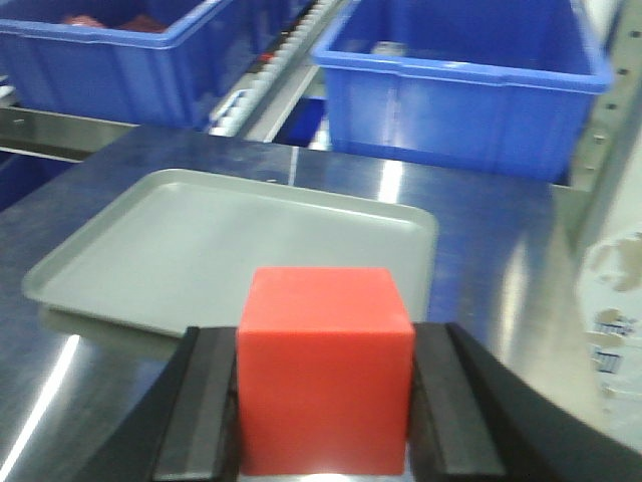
Input: The grey tray located at (232, 252) and the point at (515, 134): how much farther off is the second one? (Unit: centimetres)
Output: Approx. 11.4 centimeters.
Input: The red block located at (323, 367) and the point at (3, 255): how much farther off is the second one? (Unit: centimetres)
Output: Approx. 41.0 centimeters.
Input: The point at (559, 423) and the point at (248, 60): how much farther off is the second one? (Unit: centimetres)
Output: Approx. 90.5 centimeters.
Input: The point at (538, 375) and the point at (126, 239): how much farther off is the second one? (Unit: centimetres)
Output: Approx. 12.6 centimeters.
Input: Distance of the point at (273, 219) from the lens? (Unit: centimetres)
Output: Approx. 54.5 centimeters.
